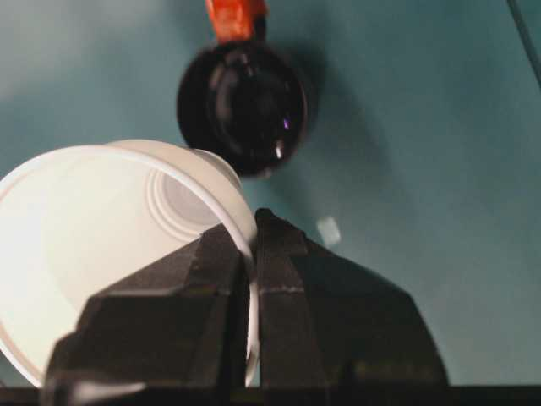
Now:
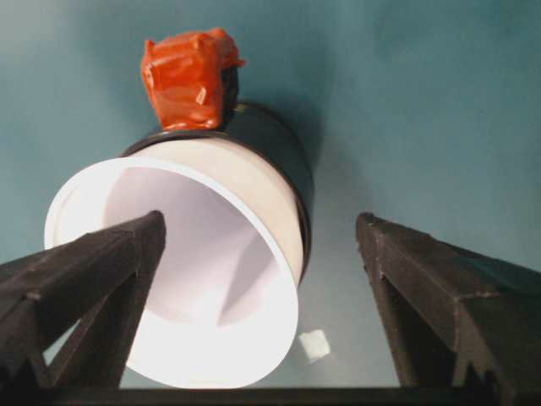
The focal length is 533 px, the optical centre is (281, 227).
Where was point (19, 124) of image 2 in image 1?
[127, 72]
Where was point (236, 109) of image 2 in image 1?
[265, 41]
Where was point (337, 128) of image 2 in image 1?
[335, 61]
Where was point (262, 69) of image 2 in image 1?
[284, 24]
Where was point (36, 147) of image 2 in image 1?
[137, 87]
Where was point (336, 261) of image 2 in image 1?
[340, 161]
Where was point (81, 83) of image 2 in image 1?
[168, 41]
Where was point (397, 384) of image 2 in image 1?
[392, 261]
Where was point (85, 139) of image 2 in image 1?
[169, 79]
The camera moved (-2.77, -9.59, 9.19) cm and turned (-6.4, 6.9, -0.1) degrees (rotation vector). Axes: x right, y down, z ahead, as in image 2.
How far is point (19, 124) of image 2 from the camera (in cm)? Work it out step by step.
In image 1: (127, 72)
Lens distortion: small
With the camera's turn undone = (127, 72) rotated by (6.4, -6.9, 0.1) degrees = (47, -4)
Parallax in y = -4 - 124 = -128 px
Pixels from centre = -4 - 227 = -231 px
Depth = (focal length * move down - pixels from centre * move ahead) / parallax = (533 * (-9.59) - (-231) * 9.19) / (-128) = (-5111.47 - (-2122.89)) / (-128) = -2988.58 / (-128) = 23.3 cm
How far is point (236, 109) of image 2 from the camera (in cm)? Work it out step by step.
In image 1: (265, 41)
Lens distortion: small
With the camera's turn undone = (265, 41) rotated by (6.4, -6.9, 0.1) degrees = (198, -32)
Parallax in y = -32 - 109 = -141 px
Pixels from centre = -32 - 227 = -259 px
Depth = (focal length * move down - pixels from centre * move ahead) / parallax = (533 * (-9.59) - (-259) * 9.19) / (-141) = (-5111.47 - (-2380.21)) / (-141) = -2731.26 / (-141) = 19.4 cm
